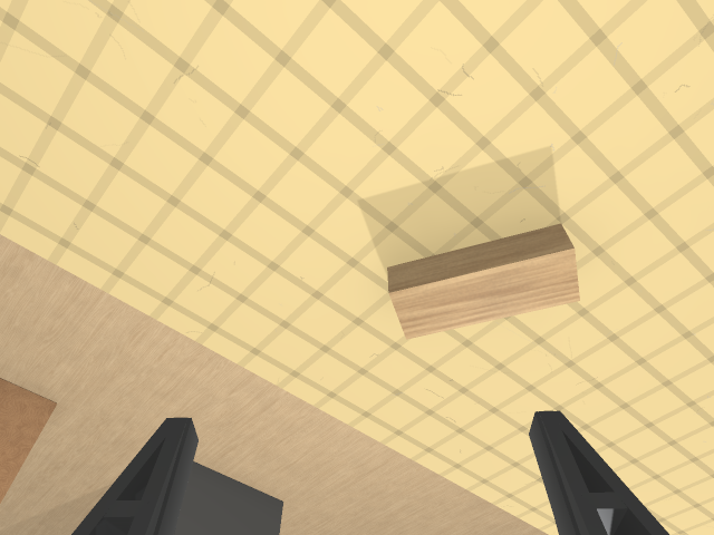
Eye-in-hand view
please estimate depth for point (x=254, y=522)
around 186.9 cm
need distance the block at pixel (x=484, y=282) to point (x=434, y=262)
around 1.5 cm
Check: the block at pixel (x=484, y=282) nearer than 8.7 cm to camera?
no
